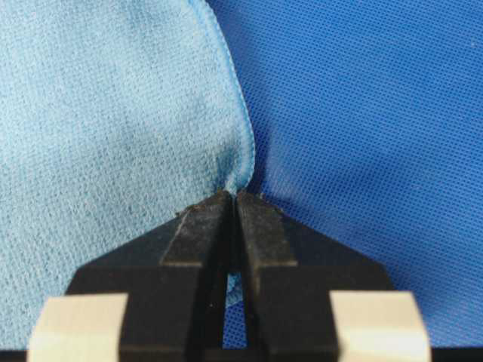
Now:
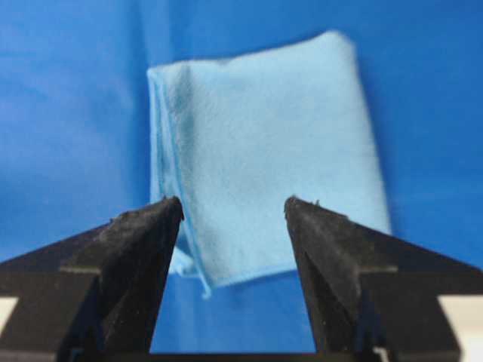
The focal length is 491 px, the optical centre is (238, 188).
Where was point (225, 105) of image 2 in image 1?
out of view
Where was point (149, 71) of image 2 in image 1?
out of view
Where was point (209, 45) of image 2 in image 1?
out of view
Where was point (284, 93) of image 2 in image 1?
out of view
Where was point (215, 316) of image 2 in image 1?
out of view
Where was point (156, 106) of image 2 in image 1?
out of view
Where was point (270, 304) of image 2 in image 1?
out of view
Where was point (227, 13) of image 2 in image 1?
out of view
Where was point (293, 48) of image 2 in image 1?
out of view
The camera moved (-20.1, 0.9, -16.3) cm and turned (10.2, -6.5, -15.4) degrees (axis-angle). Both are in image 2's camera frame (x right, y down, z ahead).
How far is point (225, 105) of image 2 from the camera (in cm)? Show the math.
Same point in image 1: out of view, so can't triangulate
Depth ≈ 33.4 cm
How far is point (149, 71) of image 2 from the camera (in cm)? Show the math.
Same point in image 1: out of view, so can't triangulate
Depth ≈ 34.8 cm
